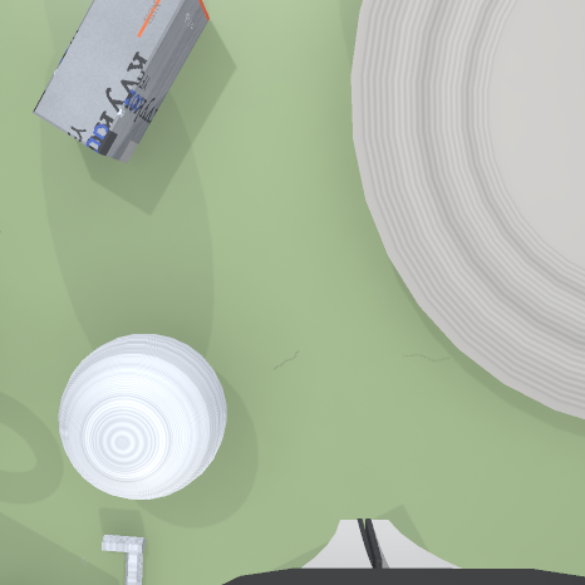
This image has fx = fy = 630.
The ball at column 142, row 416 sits 19.2cm from the camera.
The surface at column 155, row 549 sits 25.5cm from the camera.
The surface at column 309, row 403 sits 24.8cm from the camera.
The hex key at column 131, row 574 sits 25.0cm from the camera.
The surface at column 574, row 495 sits 25.1cm from the camera.
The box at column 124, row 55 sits 19.9cm from the camera.
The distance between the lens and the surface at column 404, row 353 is 24.5cm.
